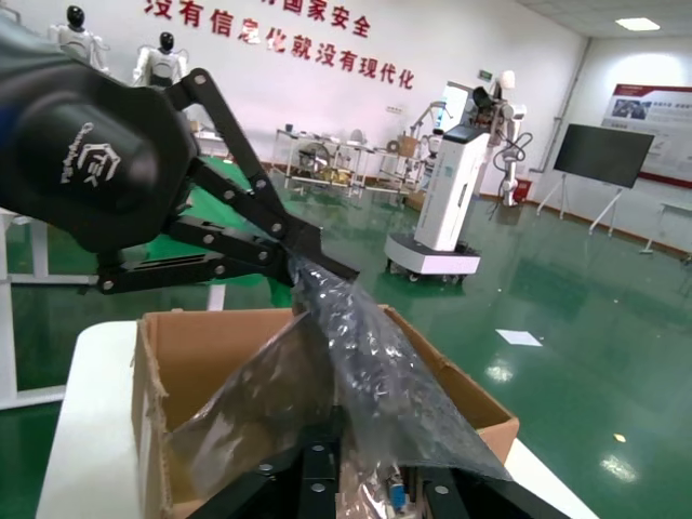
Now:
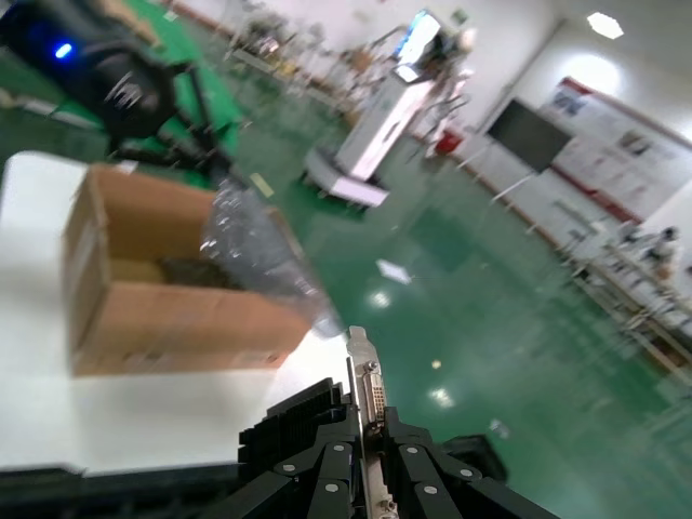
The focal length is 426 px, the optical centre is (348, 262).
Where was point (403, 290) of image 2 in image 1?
[538, 356]
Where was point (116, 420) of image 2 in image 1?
out of view
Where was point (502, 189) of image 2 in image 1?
[595, 216]
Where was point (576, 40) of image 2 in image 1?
[613, 48]
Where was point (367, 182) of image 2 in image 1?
[454, 251]
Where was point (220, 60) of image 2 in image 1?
[281, 189]
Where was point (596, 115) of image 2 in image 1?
[668, 107]
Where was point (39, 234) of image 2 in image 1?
[108, 421]
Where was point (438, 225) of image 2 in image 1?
[543, 274]
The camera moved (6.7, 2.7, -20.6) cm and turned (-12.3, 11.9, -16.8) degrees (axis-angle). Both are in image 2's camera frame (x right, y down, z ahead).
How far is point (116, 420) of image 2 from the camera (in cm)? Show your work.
In image 1: out of view, so can't triangulate
Estimated depth ≈ 50.6 cm
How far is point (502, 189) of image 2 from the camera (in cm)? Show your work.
In image 1: (595, 216)
Lens distortion: small
Corrected for the turn = (595, 216) rotated by (12.3, -11.9, 16.8) degrees = (509, 188)
Parallax in x = 509 - 502 = 7 px, too small to triangulate
Estimated depth ≈ 723.3 cm
